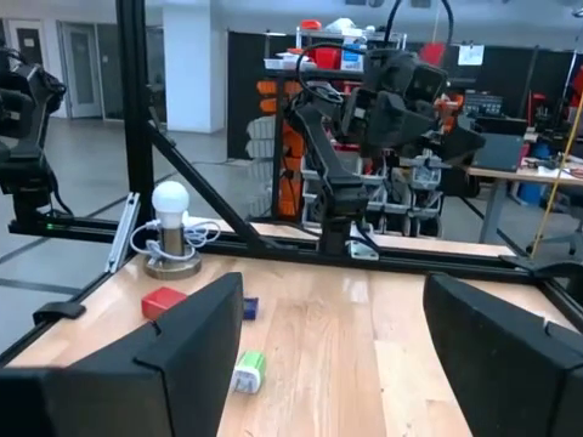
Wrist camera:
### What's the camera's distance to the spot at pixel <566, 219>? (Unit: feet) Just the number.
11.1

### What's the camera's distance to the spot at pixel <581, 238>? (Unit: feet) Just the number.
9.8

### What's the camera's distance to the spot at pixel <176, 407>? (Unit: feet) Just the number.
0.2

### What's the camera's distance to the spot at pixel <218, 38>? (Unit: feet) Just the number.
16.5

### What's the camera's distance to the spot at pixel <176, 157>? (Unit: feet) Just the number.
2.2

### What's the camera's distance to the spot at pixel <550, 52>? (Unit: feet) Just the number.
14.1

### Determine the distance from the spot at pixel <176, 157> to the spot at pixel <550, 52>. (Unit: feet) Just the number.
16.5

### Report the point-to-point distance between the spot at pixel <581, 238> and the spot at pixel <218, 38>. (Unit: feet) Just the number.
14.8

